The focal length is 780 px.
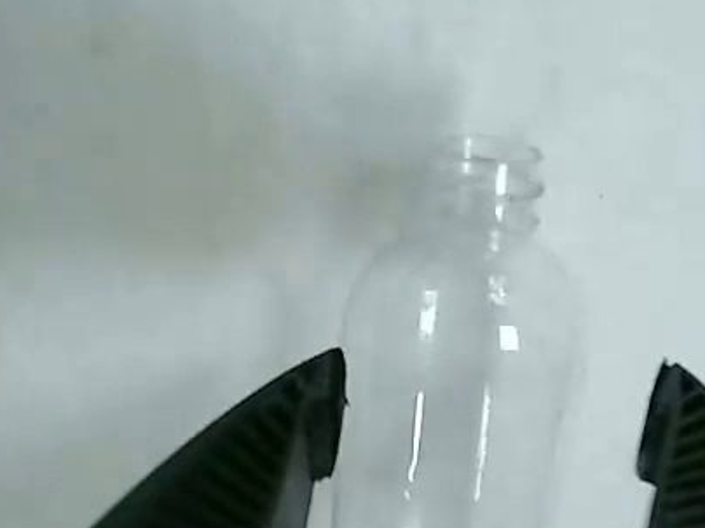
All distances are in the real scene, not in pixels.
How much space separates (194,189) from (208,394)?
40 millimetres

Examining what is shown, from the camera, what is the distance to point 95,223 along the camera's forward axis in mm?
139

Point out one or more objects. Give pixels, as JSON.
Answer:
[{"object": "bare bottle", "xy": [451, 403]}]

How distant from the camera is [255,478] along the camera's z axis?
0.10m

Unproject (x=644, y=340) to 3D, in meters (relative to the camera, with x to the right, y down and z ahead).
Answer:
(0.061, 0.016, 0.159)

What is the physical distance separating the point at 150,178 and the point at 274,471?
59mm

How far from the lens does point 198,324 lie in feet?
0.48

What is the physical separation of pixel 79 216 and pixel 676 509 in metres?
0.10

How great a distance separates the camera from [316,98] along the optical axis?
0.448ft

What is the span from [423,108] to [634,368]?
0.07 metres

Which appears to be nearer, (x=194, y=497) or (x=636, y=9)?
(x=194, y=497)

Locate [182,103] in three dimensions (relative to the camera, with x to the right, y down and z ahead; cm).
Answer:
(-2.8, -2.7, 13.5)

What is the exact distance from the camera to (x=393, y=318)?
150 millimetres

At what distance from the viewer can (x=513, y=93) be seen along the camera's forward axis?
141 mm

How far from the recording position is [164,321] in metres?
0.15

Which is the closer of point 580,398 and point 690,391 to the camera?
point 690,391

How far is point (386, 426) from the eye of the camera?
0.16m
